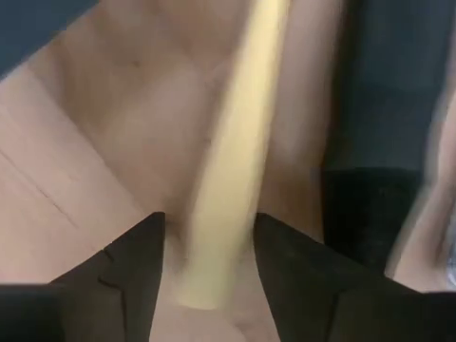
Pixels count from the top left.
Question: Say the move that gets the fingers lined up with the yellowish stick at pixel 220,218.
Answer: 0.1 centimetres to the right, then 0.7 centimetres up

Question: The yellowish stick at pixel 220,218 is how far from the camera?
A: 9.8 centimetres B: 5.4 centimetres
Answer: A

